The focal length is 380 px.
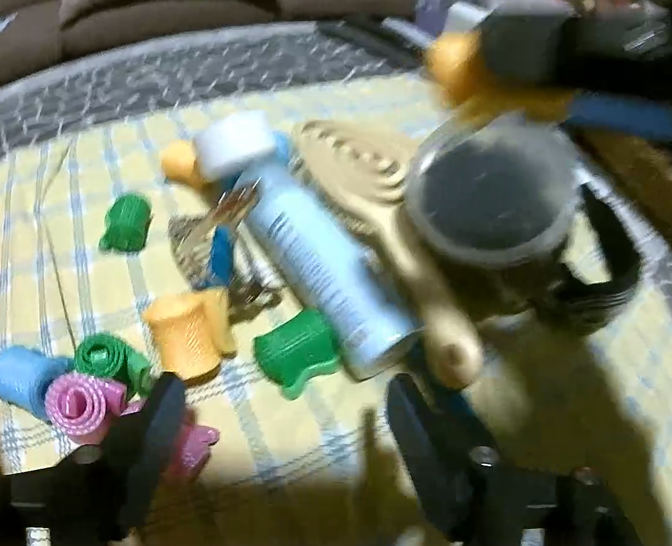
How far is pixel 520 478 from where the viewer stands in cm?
6.8

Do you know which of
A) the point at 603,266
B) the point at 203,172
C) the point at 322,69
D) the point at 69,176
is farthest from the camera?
the point at 322,69

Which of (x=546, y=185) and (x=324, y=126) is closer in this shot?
(x=546, y=185)

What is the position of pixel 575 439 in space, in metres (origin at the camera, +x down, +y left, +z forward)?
(0.083, -0.127, 0.155)

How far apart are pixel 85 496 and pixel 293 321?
0.11 m

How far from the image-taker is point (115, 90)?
0.970ft

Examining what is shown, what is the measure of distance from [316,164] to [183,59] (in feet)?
0.95

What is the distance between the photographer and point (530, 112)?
68mm

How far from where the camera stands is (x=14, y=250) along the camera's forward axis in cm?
16.2

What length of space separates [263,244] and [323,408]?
87 mm

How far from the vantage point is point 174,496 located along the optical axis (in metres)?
0.11

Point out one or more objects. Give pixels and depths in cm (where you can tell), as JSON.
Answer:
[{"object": "pale blue spray bottle", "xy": [313, 254], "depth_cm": 16.4}, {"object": "gold spiral brush", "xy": [363, 180], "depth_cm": 20.6}, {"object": "round clear tub", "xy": [493, 204]}, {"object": "green roll", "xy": [295, 353], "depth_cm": 14.8}]

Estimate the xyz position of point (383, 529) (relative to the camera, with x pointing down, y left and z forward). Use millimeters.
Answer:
(97, -21, 121)

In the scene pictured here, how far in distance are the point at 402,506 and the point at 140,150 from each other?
0.27m

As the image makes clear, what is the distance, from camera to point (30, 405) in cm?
10.5

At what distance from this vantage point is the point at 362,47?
0.43 metres

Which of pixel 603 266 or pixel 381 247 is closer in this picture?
pixel 381 247

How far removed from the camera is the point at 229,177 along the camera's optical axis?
0.19m
